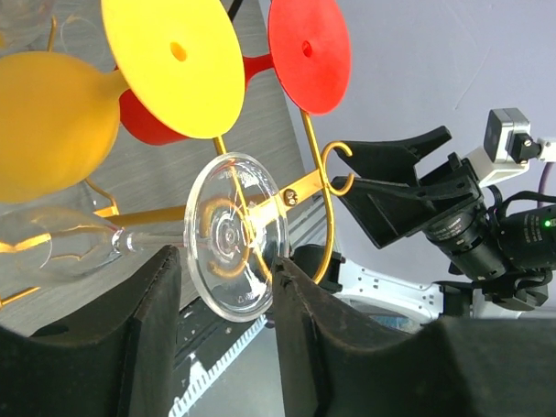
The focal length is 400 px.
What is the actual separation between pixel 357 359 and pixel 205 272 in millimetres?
109

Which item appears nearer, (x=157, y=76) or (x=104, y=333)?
(x=104, y=333)

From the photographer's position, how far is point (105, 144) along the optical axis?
20.6cm

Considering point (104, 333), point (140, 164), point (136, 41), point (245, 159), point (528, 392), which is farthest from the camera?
point (140, 164)

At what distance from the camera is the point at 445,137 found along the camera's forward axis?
440mm

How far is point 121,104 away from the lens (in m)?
0.304

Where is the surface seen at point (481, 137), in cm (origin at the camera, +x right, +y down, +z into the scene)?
(36.7, -13.0, 76.1)

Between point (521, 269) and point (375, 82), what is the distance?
49.7cm

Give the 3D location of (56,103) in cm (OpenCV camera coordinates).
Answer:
(-10.8, -5.1, 18.1)

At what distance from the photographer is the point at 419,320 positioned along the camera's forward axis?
685 millimetres

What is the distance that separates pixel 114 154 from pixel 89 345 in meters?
0.499

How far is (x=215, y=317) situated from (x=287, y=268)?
21.12 inches

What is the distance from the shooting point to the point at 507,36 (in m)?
0.692

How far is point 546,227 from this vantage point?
1.257 ft

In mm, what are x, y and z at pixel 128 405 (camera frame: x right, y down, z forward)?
(-25, 34, 65)

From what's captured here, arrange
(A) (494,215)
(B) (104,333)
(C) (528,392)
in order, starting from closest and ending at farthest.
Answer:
(C) (528,392)
(B) (104,333)
(A) (494,215)

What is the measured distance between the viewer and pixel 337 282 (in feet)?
2.087

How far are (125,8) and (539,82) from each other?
75.5cm

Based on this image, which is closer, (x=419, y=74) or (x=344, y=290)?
(x=344, y=290)

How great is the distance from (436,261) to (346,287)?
34.6 centimetres

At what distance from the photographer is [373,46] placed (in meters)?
0.785

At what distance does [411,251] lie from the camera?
0.910 meters

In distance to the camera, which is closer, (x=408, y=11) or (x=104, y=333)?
(x=104, y=333)
